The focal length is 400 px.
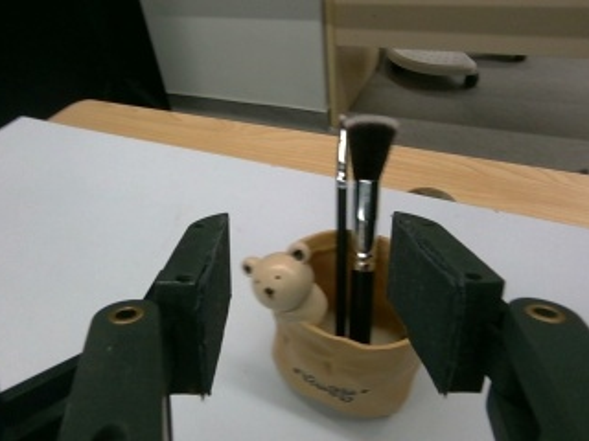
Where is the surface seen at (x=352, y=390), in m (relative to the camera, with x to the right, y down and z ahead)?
(0.027, 0.081, 0.191)

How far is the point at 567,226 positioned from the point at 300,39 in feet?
4.162

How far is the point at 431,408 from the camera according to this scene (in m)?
0.219

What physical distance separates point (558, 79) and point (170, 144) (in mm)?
1796

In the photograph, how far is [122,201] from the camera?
0.380 m

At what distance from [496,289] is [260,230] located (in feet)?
0.880

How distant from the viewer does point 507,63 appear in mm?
1840

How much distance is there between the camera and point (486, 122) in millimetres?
1514

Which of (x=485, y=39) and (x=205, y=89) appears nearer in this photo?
(x=485, y=39)

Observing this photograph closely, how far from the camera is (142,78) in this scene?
1.480 m

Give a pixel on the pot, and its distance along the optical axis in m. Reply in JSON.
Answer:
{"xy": [345, 372], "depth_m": 0.181}

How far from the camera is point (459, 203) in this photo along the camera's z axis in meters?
0.332

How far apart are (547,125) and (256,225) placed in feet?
4.935

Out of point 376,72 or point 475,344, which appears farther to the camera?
point 376,72

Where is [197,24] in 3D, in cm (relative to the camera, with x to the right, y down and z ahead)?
(-36.7, -74.3, 149.3)

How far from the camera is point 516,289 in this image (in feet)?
0.881

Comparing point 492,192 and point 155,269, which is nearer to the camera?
point 155,269

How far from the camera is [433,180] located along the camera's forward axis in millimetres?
387
